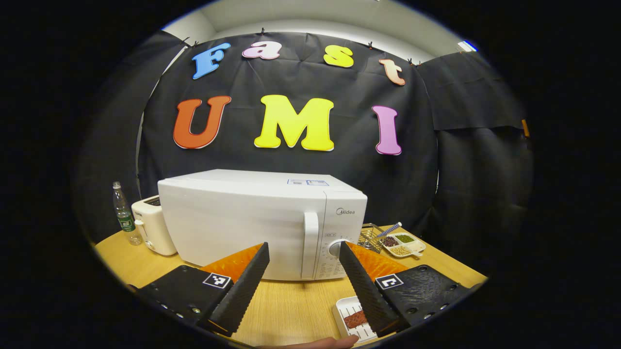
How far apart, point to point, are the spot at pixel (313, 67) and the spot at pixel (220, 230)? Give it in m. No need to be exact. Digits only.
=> 0.87
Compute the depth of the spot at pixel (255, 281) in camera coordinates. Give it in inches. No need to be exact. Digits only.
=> 4
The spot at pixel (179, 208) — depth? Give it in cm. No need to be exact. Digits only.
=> 20
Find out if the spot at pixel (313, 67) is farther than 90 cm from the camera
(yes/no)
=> no
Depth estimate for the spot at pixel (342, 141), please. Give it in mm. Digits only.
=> 644
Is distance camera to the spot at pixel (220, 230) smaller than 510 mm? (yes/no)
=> yes
